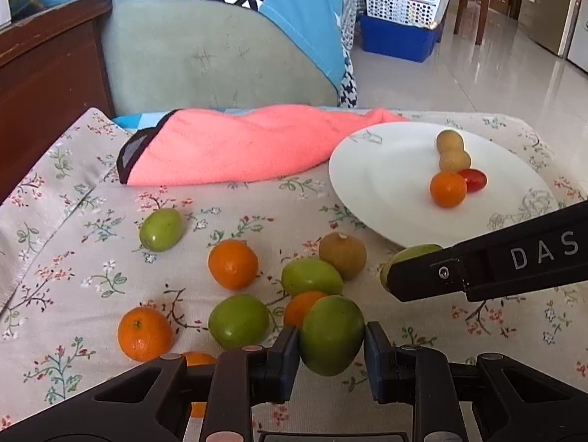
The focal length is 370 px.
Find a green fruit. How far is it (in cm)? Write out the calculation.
Location: (331, 334)
Edge pixels: (313, 371), (349, 299)
Size in pixels = √((349 − 313)² + (371 − 299)²) = 80 px
Physical size ≈ 3.2 cm
Depth = focal length × physical size ÷ size in pixels = 370 × 3.2 ÷ 80 = 14.8 cm
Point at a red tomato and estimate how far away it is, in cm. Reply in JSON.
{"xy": [473, 180], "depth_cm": 30.7}
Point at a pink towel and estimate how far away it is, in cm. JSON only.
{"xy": [234, 144], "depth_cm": 32.3}
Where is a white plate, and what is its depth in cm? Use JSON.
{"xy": [384, 176], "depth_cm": 32.4}
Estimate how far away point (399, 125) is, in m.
0.380
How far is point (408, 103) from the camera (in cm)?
128.4
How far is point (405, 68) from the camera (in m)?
1.593
